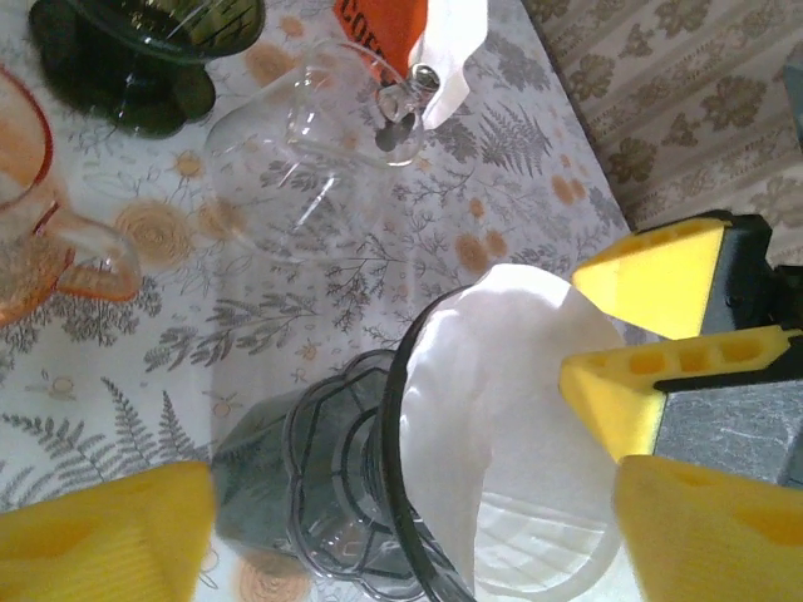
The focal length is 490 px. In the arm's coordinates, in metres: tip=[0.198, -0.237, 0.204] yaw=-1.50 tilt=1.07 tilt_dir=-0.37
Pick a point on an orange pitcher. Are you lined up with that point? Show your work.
Orange pitcher: pixel (43, 235)
Spot straight below the gripper: (165, 520)
Gap right in the picture ≈ -0.078 m
Gap up in the picture ≈ 0.092 m
Picture right, in the arm's axes = (cos(yaw), sin(yaw)) = (cos(-1.50), sin(-1.50)) = (0.071, -0.997)
Picture up, in the arm's axes = (-sin(yaw), cos(yaw)) = (0.997, 0.071)
Move = gap right · picture right + gap up · picture up = -0.078 · (0.071, -0.997) + 0.092 · (0.997, 0.071) = (0.086, 0.084) m
Goal = tip + move = (0.198, -0.237) + (0.086, 0.084) = (0.284, -0.153) m
Distance to move = √(0.086² + 0.084²) = 0.120 m
Lined up (within 0.02 m)? 0.120 ≥ 0.02, so no
